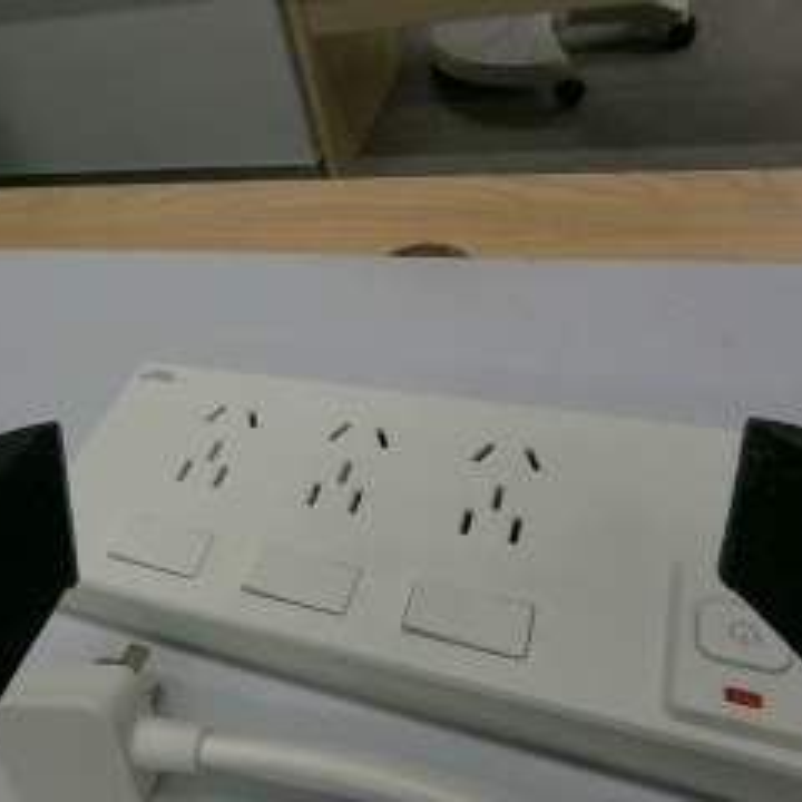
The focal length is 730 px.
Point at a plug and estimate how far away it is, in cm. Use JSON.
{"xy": [71, 710], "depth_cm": 16.4}
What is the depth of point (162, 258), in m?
0.357
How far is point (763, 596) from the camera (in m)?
0.088
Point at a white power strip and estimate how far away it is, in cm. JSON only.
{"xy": [439, 553], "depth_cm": 18.6}
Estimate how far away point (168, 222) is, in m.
0.423
